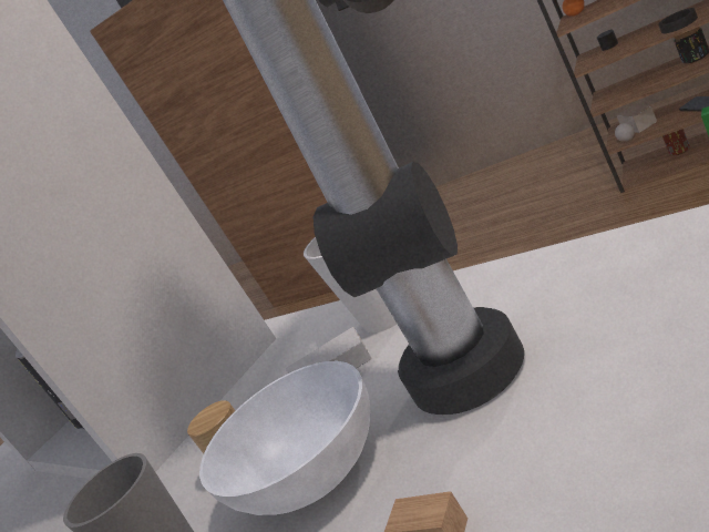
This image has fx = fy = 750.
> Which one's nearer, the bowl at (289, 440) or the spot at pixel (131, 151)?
The closer one is the bowl at (289, 440).
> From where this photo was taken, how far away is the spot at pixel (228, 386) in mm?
Roughly 832 mm from the viewpoint.
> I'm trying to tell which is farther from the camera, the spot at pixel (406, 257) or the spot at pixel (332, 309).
The spot at pixel (332, 309) is the farther one.
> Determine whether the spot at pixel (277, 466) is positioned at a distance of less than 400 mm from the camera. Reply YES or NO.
NO
